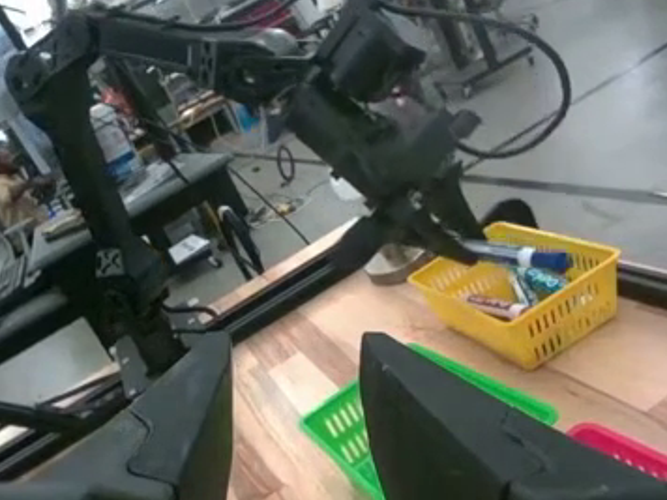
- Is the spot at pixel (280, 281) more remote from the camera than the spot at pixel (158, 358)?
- yep
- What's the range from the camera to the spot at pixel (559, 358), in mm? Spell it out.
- five hundred four millimetres
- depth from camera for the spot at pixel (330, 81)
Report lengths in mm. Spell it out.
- five hundred four millimetres
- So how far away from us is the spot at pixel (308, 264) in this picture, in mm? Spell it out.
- eight hundred forty-six millimetres
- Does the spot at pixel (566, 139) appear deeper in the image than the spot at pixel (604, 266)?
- yep
